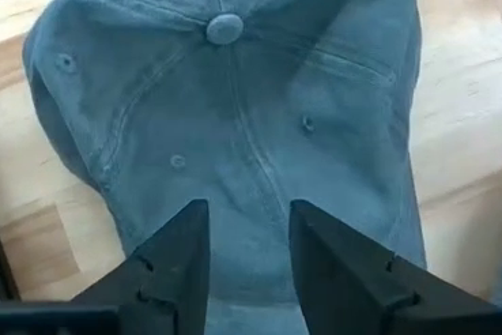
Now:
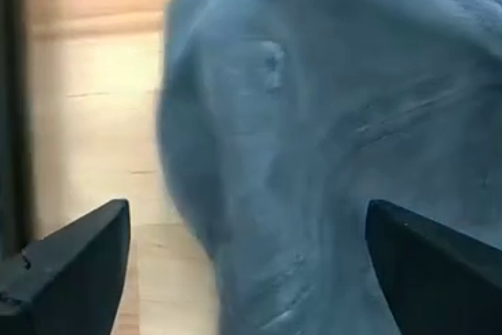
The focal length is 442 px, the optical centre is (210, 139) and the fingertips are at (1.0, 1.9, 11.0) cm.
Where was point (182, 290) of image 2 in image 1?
[92, 225]
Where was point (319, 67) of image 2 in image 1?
[102, 61]
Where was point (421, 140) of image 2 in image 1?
[176, 83]
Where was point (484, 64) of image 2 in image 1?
[181, 35]
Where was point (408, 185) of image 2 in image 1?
[181, 109]
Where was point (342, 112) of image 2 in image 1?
[126, 80]
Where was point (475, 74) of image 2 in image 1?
[181, 41]
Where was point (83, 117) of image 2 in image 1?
[0, 141]
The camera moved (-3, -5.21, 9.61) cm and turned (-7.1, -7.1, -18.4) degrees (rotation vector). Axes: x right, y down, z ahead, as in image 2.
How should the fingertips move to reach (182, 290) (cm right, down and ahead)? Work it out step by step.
Match in image 1: (92, 225)
Lens distortion: small
With the camera's turn undone = (92, 225) rotated by (7.1, 7.1, 18.4) degrees = (138, 137)
Shift in y = 137 − 290 = -153 px
Pixels from centre = 137 − 139 = -2 px
Depth = (focal length × move down − pixels from centre × move ahead) / shift = (442 × (-5.21) − (-2) × 9.61) / (-153) = (-2302.82 − (-19.22)) / (-153) = -2283.6 / (-153) = 14.9 cm
Right of the camera = (x − centre x) × depth / focal length = (182 − 210) × 14.9 / 442 = -0.9 cm
Down from the camera = (y − centre y) × depth / focal length = (290 − 139) × 14.9 / 442 = 5.1 cm
From the fingertips = (right, down, depth) − fingertips = (-0.9, 5.1, 14.9) − (1.0, 1.9, 11.0) = (-1.9, 3.2, 3.9) cm
Between the fingers? no
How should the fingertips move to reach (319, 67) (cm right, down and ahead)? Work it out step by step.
Match in image 1: (102, 61)
Lens distortion: small
With the camera's turn undone = (102, 61) rotated by (7.1, 7.1, 18.4) degrees = (194, -16)
Shift in x = 194 − 319 = -125 px
Pixels from centre = 194 − 210 = -16 px
Depth = (focal length × move right − pixels from centre × move ahead) / shift = (442 × (-3) − (-16) × 9.61) / (-125) = (-1326 − (-153.76)) / (-125) = -1172.24 / (-125) = 9.4 cm
Right of the camera = (x − centre x) × depth / focal length = (319 − 210) × 9.4 / 442 = 2.3 cm
Down from the camera = (y − centre y) × depth / focal length = (67 − 139) × 9.4 / 442 = -1.5 cm
From the fingertips = (right, down, depth) − fingertips = (2.3, -1.5, 9.4) − (1.0, 1.9, 11.0) = (1.3, -3.4, -1.6) cm
Between the fingers? no
